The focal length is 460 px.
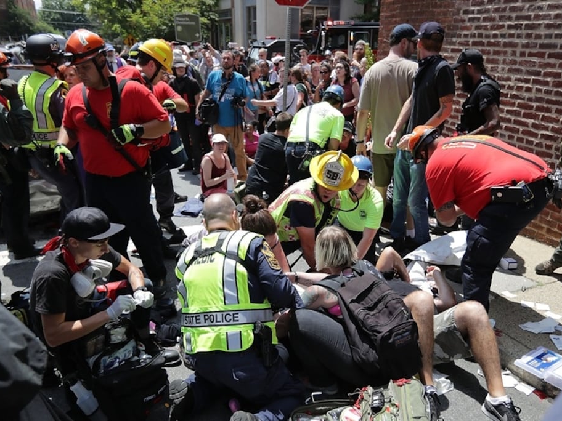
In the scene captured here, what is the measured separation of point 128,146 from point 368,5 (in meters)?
32.6

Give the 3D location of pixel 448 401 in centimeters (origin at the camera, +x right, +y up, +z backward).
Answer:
(105, -120, -284)

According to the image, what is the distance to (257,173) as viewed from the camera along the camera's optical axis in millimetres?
4994

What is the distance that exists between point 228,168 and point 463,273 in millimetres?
2857

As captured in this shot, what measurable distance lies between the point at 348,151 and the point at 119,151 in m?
3.30

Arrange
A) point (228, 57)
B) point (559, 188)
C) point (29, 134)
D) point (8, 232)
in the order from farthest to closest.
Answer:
1. point (228, 57)
2. point (8, 232)
3. point (29, 134)
4. point (559, 188)

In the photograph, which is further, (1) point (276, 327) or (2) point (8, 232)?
(2) point (8, 232)

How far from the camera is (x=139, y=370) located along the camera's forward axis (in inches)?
100

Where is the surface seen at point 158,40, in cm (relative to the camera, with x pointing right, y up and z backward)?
(-128, 177, -485)

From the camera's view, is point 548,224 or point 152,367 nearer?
point 152,367

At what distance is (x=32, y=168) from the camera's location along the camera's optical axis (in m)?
4.96

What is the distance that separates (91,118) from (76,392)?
189 centimetres

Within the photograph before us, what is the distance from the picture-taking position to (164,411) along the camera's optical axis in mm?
2839

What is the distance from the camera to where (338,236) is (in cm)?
303

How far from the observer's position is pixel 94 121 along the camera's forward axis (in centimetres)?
343

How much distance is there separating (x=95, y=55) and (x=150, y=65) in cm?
167

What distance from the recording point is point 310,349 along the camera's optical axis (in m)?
2.82

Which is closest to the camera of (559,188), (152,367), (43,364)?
(43,364)

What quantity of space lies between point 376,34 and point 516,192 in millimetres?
14339

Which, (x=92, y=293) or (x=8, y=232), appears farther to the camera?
(x=8, y=232)

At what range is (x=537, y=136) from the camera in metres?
4.69

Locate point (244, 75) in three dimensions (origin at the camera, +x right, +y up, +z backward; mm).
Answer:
(-773, 2928, -9999)

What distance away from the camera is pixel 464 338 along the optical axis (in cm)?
288
